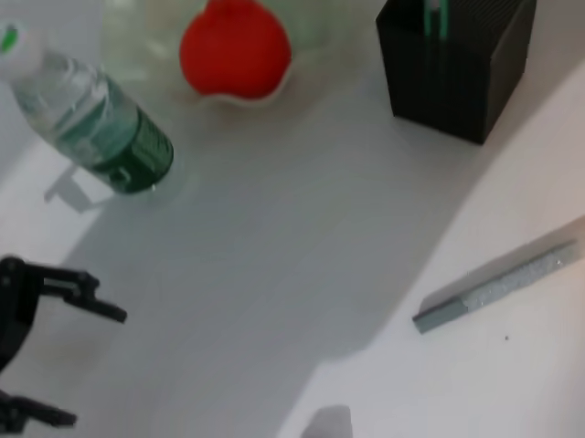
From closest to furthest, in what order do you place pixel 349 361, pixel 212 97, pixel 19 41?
pixel 19 41
pixel 349 361
pixel 212 97

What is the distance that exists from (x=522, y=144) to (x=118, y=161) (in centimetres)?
27.7

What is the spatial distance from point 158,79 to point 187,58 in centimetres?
5.3

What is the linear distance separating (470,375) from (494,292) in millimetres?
53

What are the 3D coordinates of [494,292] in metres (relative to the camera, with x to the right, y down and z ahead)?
(0.120, 0.044, 0.341)

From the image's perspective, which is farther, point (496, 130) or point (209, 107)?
point (209, 107)

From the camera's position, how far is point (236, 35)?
0.41 metres

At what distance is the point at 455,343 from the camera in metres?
0.35

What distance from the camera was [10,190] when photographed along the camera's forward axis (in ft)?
1.59

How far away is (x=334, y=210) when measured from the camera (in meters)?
0.40

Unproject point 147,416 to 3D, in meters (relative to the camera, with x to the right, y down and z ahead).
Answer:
(-0.101, 0.132, 0.375)

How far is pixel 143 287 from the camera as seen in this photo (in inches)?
16.30

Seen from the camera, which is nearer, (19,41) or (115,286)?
(19,41)

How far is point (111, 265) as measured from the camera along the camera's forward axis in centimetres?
42.9

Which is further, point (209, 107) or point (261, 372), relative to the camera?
point (209, 107)

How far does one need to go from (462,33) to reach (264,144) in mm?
167

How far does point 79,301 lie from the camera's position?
0.33 m

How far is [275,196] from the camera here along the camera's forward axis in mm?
418

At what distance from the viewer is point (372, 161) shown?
410mm

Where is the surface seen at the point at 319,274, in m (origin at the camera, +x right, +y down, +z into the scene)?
(0.015, 0.038, 0.385)

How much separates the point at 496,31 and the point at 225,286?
0.26 meters

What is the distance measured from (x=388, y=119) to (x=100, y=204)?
9.51 inches

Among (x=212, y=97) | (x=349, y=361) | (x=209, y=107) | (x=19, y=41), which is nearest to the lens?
(x=19, y=41)
